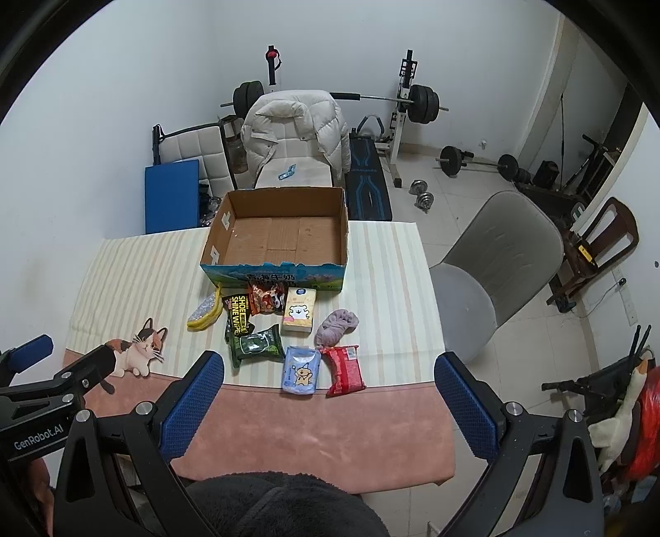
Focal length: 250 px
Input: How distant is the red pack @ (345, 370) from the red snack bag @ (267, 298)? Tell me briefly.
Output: Best guess: 223 mm.
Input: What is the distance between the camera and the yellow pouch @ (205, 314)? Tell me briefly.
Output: About 525 mm.
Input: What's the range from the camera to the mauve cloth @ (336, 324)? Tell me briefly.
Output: Around 509 mm.
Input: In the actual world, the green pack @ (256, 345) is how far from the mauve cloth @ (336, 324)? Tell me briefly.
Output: The distance is about 167 mm.
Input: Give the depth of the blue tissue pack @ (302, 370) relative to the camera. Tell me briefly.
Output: The camera is 475 mm from the blue tissue pack @ (302, 370).
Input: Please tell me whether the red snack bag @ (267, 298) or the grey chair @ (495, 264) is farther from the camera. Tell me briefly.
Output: Probably the grey chair.
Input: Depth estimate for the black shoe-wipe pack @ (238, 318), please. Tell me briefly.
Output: Around 527 mm.
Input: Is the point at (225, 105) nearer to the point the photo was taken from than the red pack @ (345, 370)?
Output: No
